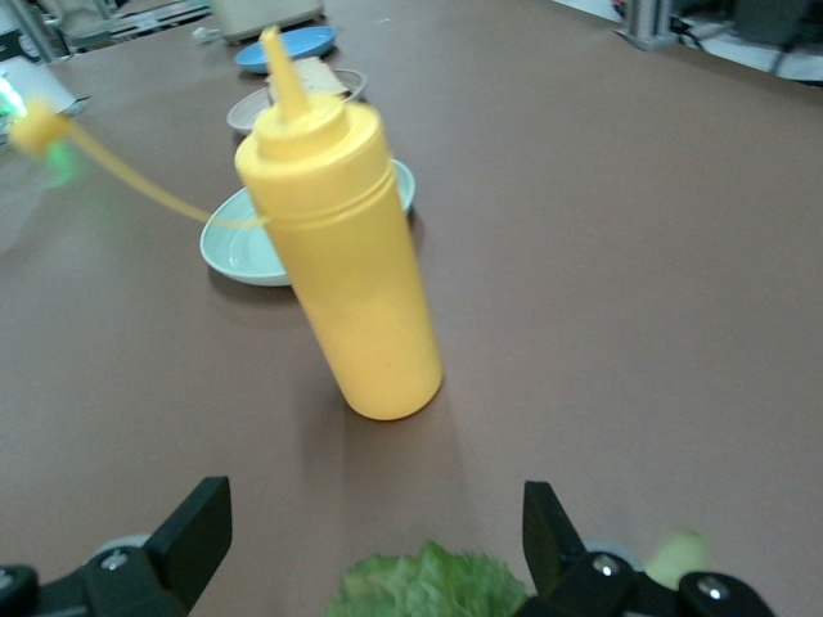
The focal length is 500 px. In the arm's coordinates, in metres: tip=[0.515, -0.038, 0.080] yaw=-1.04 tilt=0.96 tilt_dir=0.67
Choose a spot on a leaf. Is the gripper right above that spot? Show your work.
Leaf: at (431, 585)
Going straight down, the gripper lands at: (424, 571)
Error right in the picture ≈ 0.003 m
Error up in the picture ≈ -0.005 m
Picture right, in the arm's axes = (cos(yaw), sin(yaw)) = (cos(-1.04), sin(-1.04)) = (0.506, -0.862)
Picture up, in the arm's axes = (-sin(yaw), cos(yaw)) = (0.862, 0.506)
Move = error right × picture right + error up × picture up = 0.003 × (0.506, -0.862) + (-0.005) × (0.862, 0.506) = (-0.003, -0.005) m
New position = tip + move = (0.515, -0.038) + (-0.003, -0.005) = (0.512, -0.043) m
Distance to move = √((-0.003)² + (-0.005)²) = 0.006 m
Lined up (within 0.02 m)? 0.006 < 0.02, so yes
